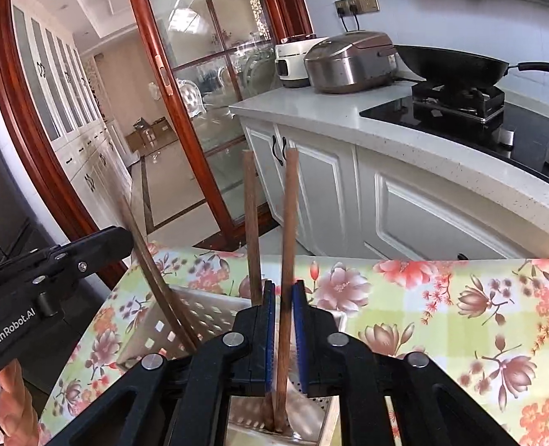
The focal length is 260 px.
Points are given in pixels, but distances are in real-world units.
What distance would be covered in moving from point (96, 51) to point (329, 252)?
17.522 ft

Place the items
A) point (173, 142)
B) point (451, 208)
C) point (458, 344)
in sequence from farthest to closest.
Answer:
point (173, 142) > point (451, 208) > point (458, 344)

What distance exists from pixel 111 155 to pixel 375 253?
9.945 feet

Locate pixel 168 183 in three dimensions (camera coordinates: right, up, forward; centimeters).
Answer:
(-124.3, 46.5, 283.0)

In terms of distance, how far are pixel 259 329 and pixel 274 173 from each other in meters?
1.072

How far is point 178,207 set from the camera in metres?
2.257

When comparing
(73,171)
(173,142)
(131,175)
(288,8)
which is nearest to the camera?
(288,8)

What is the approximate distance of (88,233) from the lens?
3.720 ft

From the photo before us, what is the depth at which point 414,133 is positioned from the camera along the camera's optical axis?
42.5 cm

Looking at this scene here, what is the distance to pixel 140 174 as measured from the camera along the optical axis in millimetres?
3485

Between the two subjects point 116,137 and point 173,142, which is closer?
point 116,137

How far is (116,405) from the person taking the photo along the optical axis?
0.049 meters

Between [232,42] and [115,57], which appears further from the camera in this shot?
[115,57]

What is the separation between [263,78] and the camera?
1.323 m

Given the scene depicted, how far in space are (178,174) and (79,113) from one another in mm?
1444

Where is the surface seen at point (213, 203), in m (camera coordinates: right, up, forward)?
(-0.349, 0.112, 1.454)

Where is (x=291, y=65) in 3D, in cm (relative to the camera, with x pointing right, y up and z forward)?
(7.2, 69.1, 98.2)

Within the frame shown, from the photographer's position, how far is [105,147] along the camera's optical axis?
7.769 ft

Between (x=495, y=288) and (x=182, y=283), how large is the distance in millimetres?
479

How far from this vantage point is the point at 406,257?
598mm

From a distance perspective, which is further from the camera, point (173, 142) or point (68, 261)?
point (173, 142)

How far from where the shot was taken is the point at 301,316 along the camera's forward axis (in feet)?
0.312

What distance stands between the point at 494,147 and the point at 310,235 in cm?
87.3
